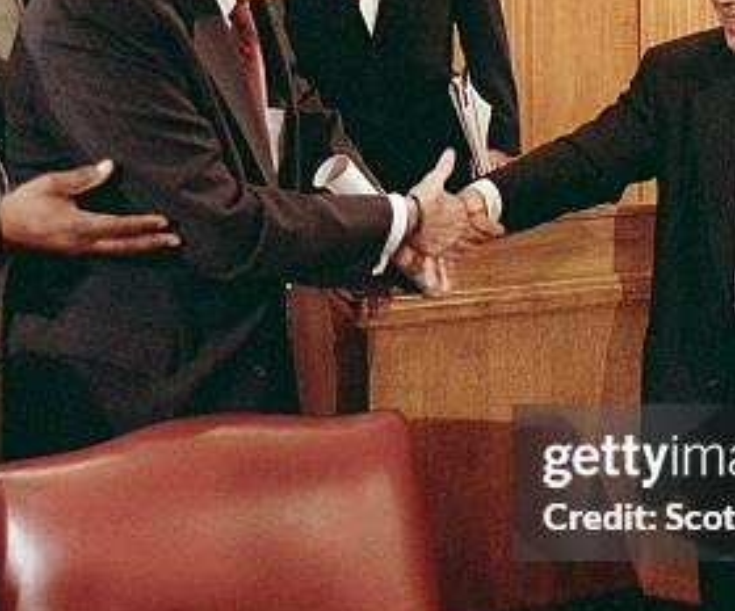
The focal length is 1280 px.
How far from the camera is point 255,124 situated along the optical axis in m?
1.86

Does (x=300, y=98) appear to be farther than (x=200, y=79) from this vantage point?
Yes

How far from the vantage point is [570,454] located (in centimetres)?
245

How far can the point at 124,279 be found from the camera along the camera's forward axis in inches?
69.8

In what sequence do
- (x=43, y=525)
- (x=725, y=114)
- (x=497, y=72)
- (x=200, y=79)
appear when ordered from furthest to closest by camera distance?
(x=497, y=72) → (x=725, y=114) → (x=200, y=79) → (x=43, y=525)

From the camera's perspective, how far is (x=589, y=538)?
252cm

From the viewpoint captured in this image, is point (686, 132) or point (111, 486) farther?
point (686, 132)

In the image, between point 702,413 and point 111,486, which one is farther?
point 702,413

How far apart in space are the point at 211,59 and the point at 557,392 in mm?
937

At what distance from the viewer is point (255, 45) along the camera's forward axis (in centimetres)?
192

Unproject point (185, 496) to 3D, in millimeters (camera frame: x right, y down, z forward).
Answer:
(-200, 210, 1416)

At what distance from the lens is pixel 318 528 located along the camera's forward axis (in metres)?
1.45

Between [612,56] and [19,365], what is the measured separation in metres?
2.80

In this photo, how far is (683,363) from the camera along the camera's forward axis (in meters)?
2.13

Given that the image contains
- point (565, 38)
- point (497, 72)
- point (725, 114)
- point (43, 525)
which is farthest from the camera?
point (565, 38)

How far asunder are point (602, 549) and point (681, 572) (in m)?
0.15

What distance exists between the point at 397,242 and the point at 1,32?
0.73 meters

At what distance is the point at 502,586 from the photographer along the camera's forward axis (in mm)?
2404

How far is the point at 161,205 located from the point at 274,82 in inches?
16.4

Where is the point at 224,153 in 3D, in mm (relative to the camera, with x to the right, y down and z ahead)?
(-201, -214, 1794)

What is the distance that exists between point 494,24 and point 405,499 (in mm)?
1804

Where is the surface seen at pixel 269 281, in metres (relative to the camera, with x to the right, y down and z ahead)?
(-0.14, -0.03, 1.86)

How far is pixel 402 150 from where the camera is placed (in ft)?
9.92
